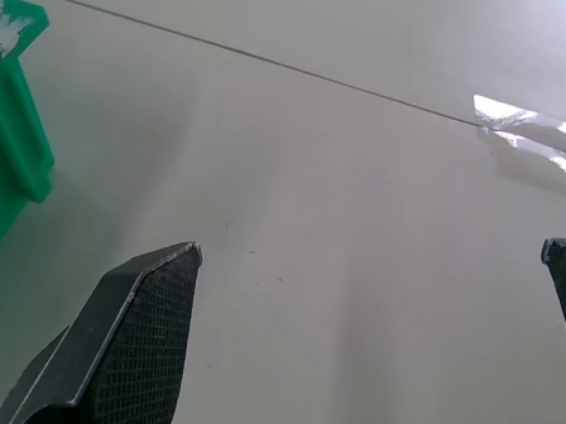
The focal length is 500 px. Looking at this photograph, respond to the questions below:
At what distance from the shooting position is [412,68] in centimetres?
30.4

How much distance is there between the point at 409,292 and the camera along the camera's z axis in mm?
207

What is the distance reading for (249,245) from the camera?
0.680 ft

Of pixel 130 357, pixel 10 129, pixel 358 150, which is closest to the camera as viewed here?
pixel 130 357

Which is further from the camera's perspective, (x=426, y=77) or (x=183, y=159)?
(x=426, y=77)

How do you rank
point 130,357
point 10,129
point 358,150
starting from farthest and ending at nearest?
point 358,150
point 10,129
point 130,357

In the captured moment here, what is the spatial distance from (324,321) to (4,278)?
119mm

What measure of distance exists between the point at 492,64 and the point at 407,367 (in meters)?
0.224

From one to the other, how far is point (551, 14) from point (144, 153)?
336 mm

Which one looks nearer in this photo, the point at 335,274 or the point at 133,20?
the point at 335,274

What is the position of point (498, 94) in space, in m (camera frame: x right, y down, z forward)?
(0.133, -0.073, 0.305)

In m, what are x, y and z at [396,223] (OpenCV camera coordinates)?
(0.052, 0.006, 0.228)

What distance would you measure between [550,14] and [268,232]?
1.035ft

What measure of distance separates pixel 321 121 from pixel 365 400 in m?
0.143

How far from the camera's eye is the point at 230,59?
0.278 metres

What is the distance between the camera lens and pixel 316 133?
10.06 inches

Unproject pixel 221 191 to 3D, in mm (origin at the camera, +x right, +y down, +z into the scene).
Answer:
(-27, -9, 221)

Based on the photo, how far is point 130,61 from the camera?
262 millimetres

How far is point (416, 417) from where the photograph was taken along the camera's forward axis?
0.581 ft

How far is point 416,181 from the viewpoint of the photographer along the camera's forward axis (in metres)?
0.249

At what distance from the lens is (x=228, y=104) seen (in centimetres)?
25.6
